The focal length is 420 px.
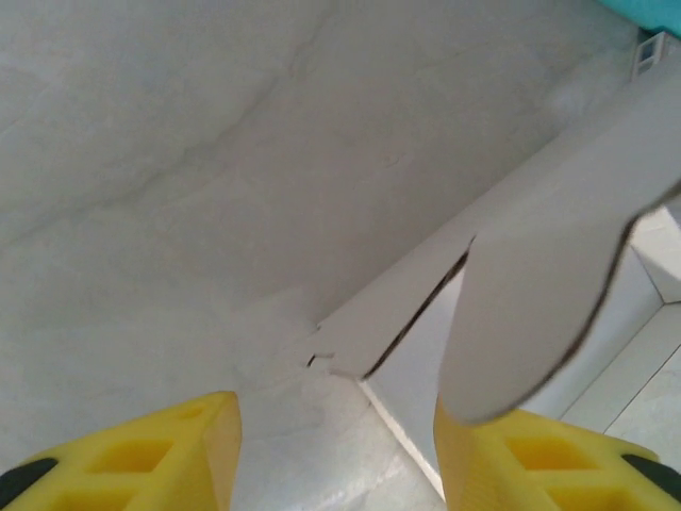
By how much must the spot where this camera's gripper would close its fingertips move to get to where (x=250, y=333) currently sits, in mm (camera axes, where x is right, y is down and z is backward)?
(-41, 2, -109)

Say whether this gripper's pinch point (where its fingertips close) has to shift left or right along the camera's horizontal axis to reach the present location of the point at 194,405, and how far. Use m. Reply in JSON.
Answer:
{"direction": "left", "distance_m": 0.029}

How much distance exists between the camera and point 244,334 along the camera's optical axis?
0.20m

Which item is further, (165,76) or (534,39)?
(534,39)

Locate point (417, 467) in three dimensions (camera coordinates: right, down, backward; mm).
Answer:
(43, 110, -216)

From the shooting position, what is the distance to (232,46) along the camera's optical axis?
0.21 meters

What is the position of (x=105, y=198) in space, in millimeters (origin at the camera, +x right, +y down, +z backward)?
(-105, -27, -191)

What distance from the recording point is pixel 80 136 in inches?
7.52

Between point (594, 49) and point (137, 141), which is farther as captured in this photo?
point (594, 49)

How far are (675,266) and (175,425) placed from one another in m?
0.33

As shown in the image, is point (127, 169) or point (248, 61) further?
point (248, 61)

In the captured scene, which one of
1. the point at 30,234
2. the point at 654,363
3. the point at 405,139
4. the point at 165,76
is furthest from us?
the point at 654,363

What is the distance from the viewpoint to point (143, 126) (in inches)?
7.83

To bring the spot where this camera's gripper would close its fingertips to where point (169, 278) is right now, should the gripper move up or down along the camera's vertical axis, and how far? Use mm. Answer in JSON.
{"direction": "up", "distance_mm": 25}

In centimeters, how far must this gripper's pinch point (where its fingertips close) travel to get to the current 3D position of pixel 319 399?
12.0

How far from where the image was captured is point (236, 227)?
0.20m

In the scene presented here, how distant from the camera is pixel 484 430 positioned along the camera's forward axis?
0.07 meters

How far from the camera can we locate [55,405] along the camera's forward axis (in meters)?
0.18

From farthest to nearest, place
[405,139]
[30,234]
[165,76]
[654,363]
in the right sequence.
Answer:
[654,363]
[405,139]
[165,76]
[30,234]

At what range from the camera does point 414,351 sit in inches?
8.78

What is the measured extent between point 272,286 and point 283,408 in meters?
0.06

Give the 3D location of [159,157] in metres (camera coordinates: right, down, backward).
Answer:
(-0.084, -0.048, -0.199)

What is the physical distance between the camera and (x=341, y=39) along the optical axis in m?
0.23

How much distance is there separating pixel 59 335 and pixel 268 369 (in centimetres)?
9.3

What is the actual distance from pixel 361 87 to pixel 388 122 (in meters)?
0.03

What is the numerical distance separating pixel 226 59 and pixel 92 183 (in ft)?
0.30

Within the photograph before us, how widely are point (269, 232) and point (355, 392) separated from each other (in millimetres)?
92
